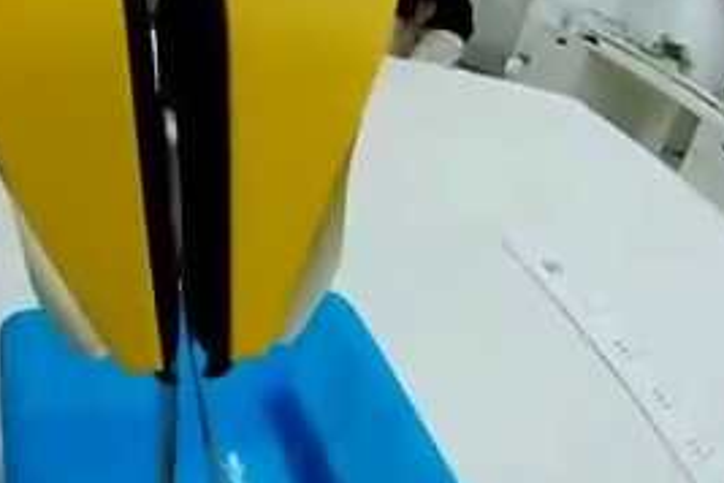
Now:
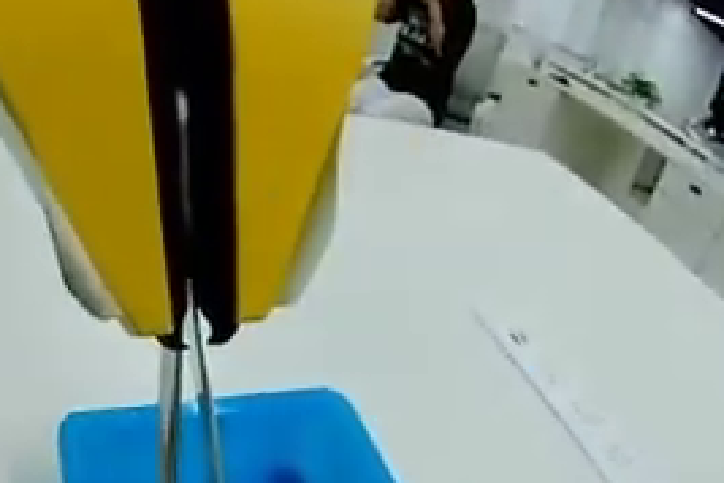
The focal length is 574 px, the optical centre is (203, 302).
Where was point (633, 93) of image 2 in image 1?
[663, 56]
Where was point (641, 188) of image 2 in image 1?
[671, 151]
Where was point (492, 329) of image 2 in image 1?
[523, 259]
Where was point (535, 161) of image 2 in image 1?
[571, 110]
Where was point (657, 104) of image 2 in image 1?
[688, 68]
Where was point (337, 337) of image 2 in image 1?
[353, 262]
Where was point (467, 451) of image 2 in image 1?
[499, 385]
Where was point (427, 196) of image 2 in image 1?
[452, 132]
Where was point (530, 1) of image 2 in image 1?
out of view
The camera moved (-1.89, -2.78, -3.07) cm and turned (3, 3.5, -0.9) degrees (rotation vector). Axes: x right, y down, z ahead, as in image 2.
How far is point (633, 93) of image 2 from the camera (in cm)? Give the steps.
Same point in image 1: (663, 56)
Lens distortion: too large to triangulate
Depth by eye: about 392.4 cm
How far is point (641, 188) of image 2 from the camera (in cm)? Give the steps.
Same point in image 1: (671, 151)
Lens distortion: too large to triangulate
Depth by eye: about 279.6 cm
